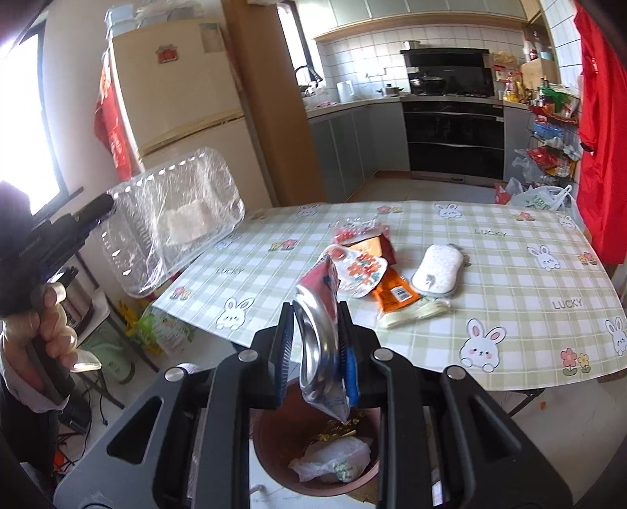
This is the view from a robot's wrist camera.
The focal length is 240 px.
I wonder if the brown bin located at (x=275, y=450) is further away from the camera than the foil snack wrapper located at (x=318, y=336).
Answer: yes
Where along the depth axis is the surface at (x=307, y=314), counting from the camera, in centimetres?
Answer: 10.0 centimetres
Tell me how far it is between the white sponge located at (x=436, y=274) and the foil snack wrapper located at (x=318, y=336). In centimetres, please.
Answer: 39.5 centimetres
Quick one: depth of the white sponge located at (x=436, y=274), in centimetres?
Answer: 41.5 centimetres
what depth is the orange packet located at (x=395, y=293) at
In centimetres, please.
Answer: 42.8 centimetres
